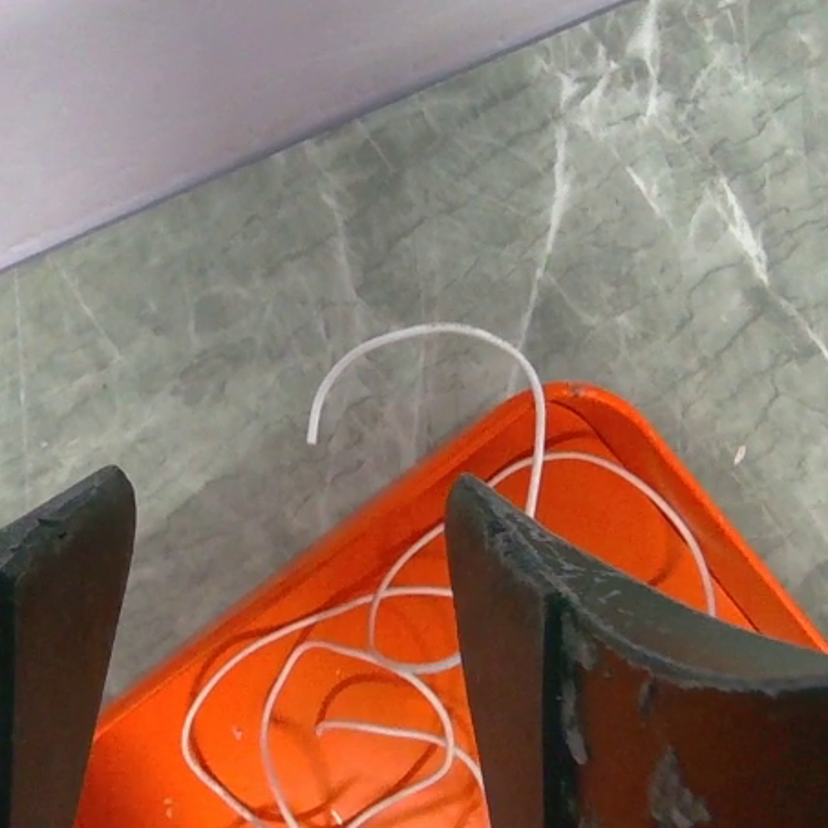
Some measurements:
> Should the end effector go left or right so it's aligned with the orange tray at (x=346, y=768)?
Right
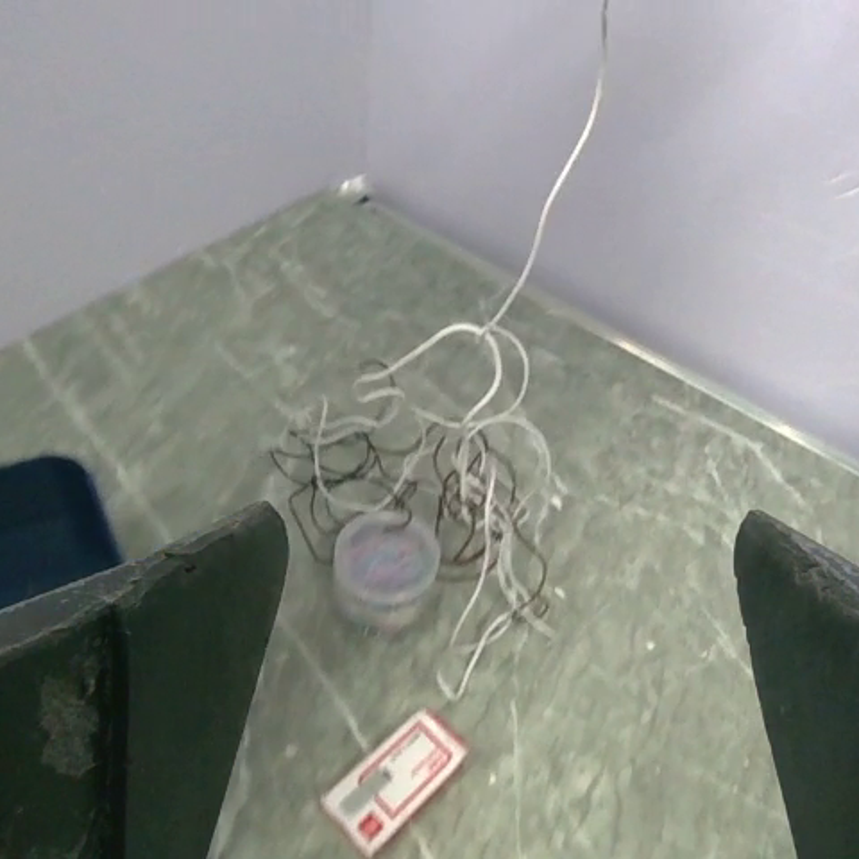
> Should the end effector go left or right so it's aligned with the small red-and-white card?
Left
